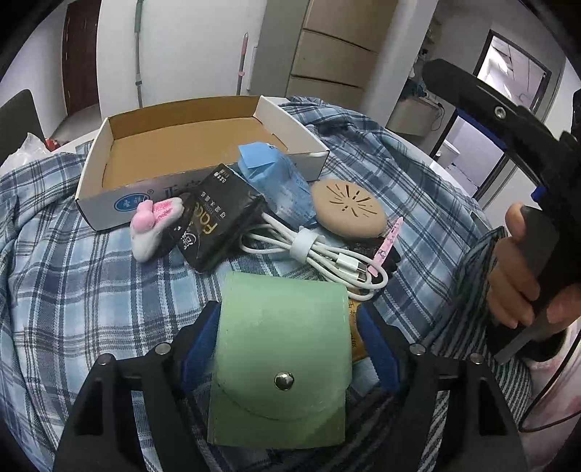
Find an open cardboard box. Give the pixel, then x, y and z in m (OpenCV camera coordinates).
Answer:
[189,145], at (-0.124, -0.122, 0.235)

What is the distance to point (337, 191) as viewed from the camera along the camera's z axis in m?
0.211

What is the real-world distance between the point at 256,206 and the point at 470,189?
340.7 centimetres

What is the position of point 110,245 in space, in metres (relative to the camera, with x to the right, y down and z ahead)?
(-0.148, 0.000, 0.140)

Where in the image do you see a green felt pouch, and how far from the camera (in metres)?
[281, 359], 0.095 metres

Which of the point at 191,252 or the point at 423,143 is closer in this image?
the point at 191,252

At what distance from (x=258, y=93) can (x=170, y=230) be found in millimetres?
1327

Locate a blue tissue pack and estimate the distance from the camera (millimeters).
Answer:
(280,184), 155 millimeters

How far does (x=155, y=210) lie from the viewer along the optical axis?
138mm

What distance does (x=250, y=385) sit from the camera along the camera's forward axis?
0.087 metres

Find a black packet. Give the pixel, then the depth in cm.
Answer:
(214, 225), 13.4 cm

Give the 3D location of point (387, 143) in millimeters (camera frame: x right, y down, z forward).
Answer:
(151, -157, 296)

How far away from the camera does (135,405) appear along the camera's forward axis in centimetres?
8.0

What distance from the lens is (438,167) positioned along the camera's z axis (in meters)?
0.427

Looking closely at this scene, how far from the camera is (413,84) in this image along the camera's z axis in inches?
47.07

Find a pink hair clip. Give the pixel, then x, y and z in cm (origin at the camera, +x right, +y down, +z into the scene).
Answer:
(386,244), at (7.7, -0.1, 16.7)

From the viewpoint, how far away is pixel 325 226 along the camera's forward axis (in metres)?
0.185

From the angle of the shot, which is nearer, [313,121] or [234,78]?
[313,121]

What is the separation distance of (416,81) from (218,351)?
203.0 centimetres

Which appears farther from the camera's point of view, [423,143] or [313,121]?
[423,143]

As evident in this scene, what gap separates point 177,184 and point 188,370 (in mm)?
137

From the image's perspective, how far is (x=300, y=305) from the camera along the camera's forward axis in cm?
11.1

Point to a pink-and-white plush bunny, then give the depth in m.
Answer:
(152,225), 0.130 m
